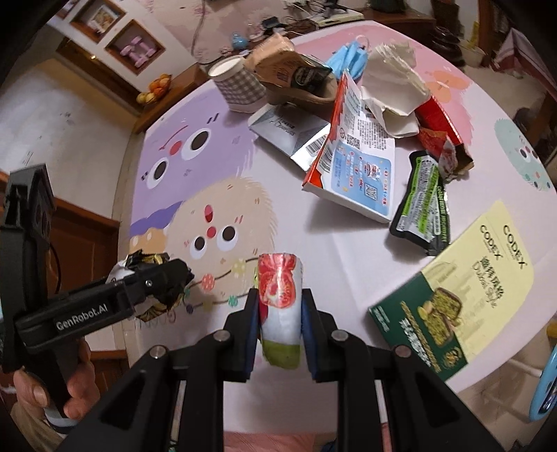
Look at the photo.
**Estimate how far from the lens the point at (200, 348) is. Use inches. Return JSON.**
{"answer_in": 2.7}

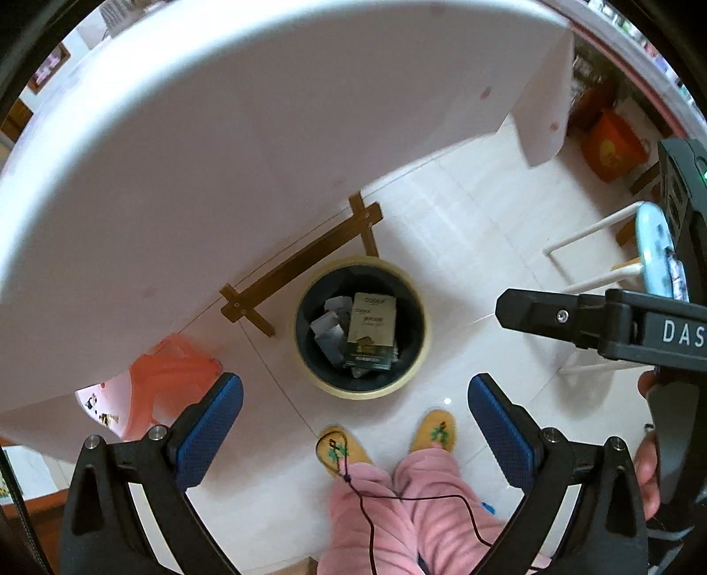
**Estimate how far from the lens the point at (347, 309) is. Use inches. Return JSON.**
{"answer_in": 23.4}

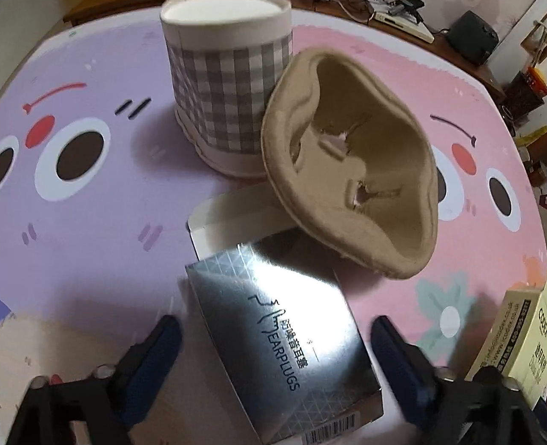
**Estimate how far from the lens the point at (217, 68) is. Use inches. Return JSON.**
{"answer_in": 3.2}

